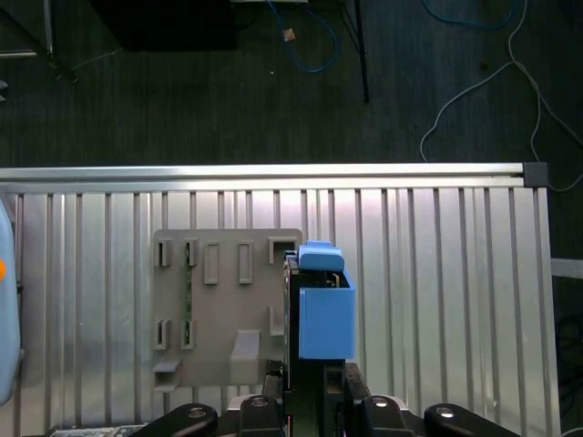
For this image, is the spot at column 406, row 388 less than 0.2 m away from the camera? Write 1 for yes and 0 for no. 0
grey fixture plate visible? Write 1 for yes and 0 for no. 1
